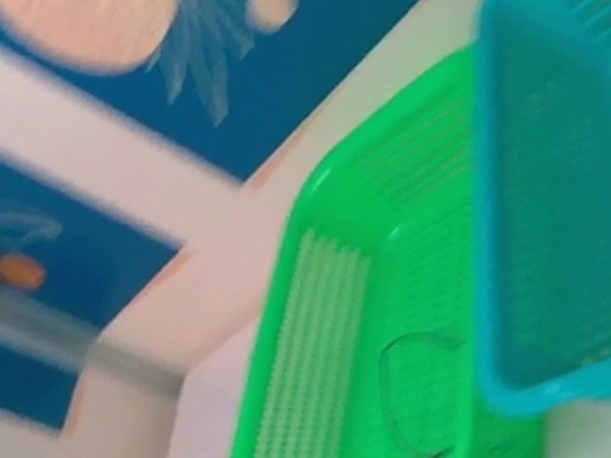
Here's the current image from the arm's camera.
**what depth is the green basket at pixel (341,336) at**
Maybe 26.0 in.

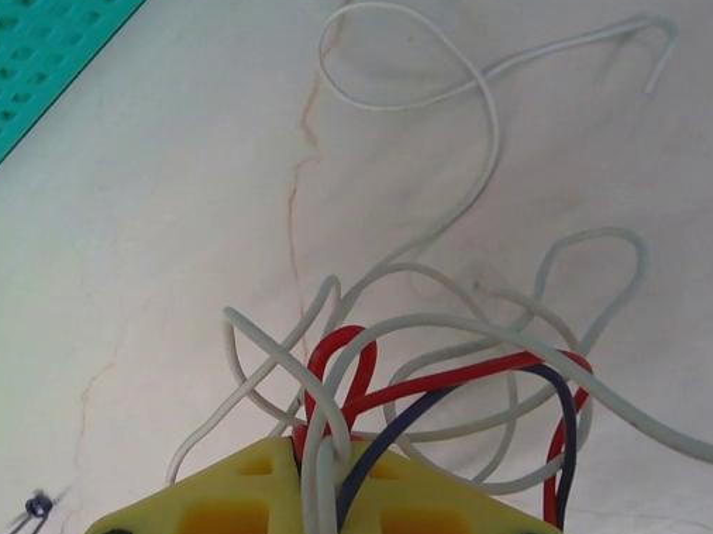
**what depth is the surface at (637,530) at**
Maybe 5.5 in.

